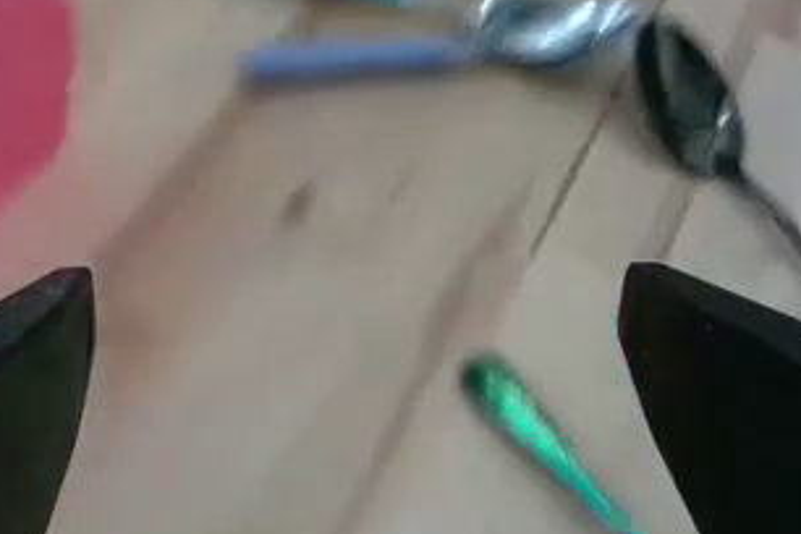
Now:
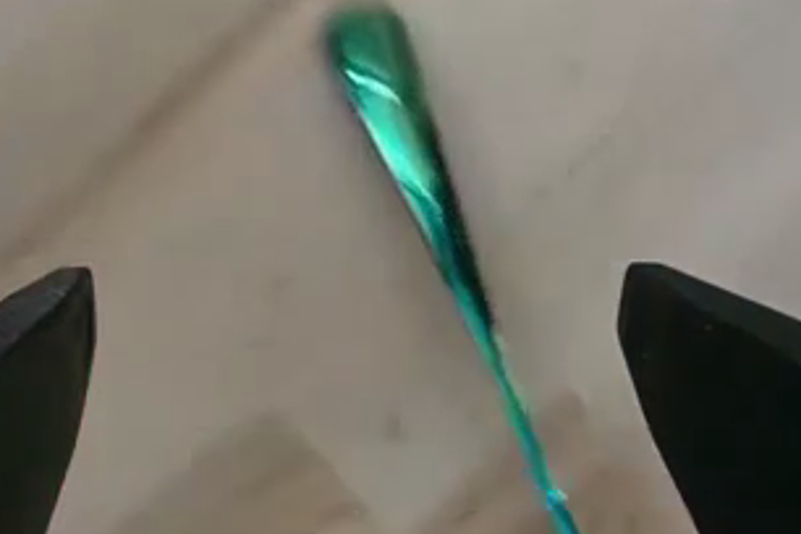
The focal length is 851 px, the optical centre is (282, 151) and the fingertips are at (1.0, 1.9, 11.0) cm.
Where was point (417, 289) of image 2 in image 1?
[562, 518]
